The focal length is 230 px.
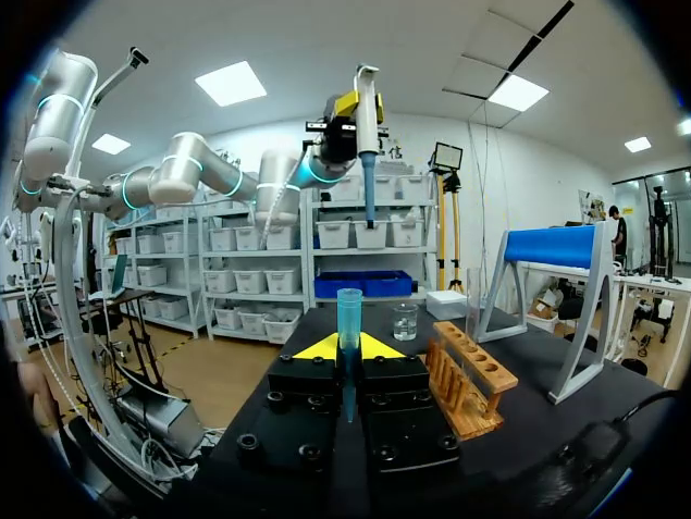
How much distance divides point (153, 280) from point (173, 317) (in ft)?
1.87

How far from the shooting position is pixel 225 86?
1566 mm

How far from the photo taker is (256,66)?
4.660 feet

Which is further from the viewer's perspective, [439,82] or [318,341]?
[439,82]

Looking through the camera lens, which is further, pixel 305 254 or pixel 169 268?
pixel 169 268

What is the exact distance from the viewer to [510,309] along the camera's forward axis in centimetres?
236.8

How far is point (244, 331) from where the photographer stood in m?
2.12

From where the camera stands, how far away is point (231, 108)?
2.04 metres

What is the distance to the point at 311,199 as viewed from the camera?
2.00 meters

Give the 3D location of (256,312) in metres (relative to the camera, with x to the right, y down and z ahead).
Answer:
(-0.946, 0.569, 2.266)

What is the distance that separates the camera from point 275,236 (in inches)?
81.11

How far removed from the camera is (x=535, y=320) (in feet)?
5.45

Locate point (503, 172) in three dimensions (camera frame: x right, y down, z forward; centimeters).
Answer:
(212.1, -115.7, 239.2)

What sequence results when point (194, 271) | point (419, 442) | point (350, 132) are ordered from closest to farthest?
point (419, 442) → point (350, 132) → point (194, 271)

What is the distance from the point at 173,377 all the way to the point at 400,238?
7.470ft

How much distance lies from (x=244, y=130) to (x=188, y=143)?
2.72m

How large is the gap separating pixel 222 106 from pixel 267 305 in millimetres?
2373

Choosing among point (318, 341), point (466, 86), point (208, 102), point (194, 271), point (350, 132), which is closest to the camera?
point (350, 132)

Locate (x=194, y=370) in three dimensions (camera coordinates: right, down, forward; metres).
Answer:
(-1.273, 0.942, 1.455)

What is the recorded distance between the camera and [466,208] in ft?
7.98

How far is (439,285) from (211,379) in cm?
206.2

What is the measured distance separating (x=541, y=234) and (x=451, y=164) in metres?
1.68

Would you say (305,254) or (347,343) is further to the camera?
(305,254)
